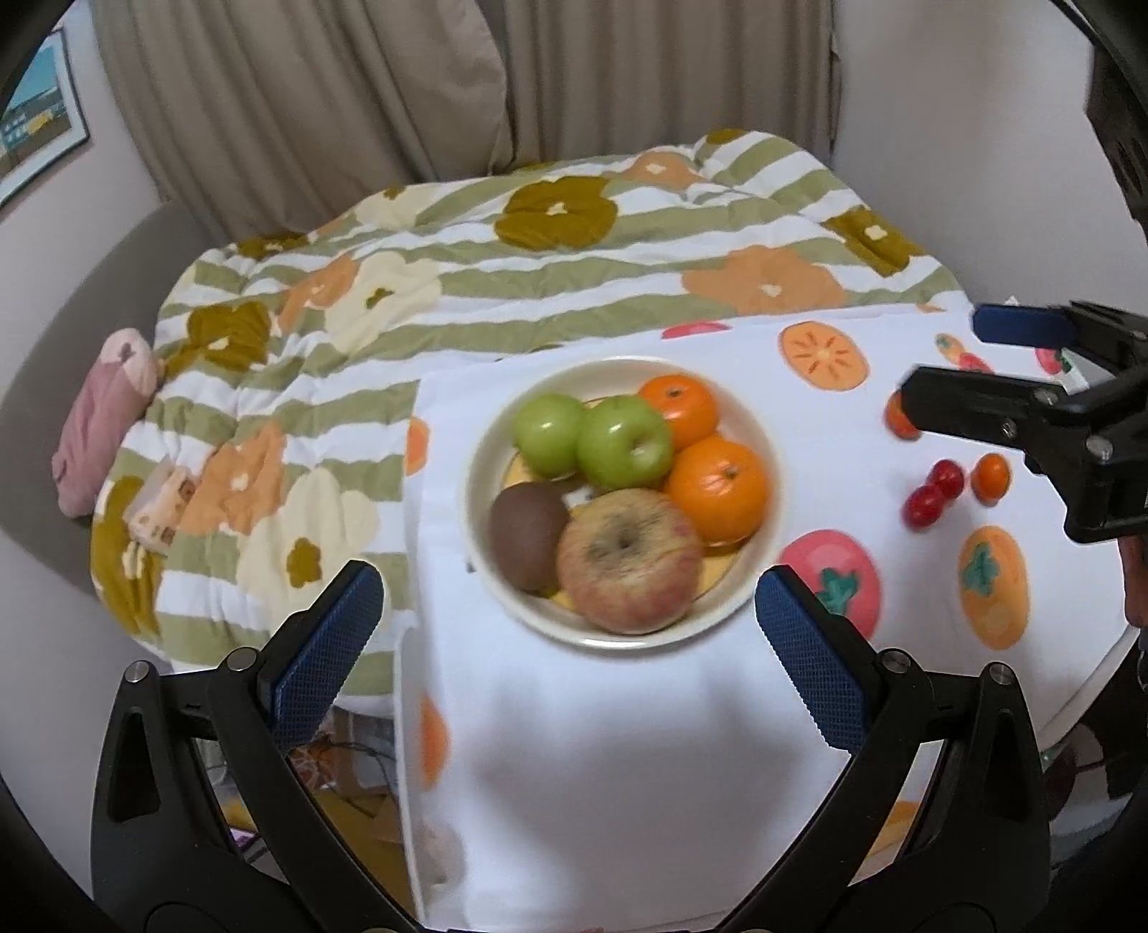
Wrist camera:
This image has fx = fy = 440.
Input: At which pixel can you see the quilt, and how far away, in cm?
Output: (445,302), 71.7 cm
Input: From the camera, how far is the bowl (cm)? Just the number.
Output: 25.8
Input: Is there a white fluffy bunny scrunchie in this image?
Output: Nope.
Input: Find the true width of the mottled red apple. I need it in cm. Just the number.
Output: 6.8
